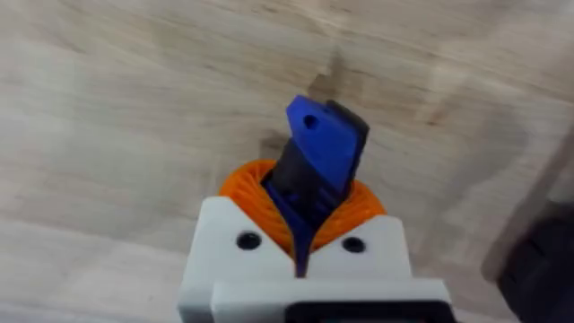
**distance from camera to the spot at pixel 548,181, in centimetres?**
23.5 cm.

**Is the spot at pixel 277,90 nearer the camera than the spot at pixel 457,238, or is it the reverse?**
The spot at pixel 277,90.

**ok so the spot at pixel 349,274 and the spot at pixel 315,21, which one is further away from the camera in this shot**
The spot at pixel 315,21.

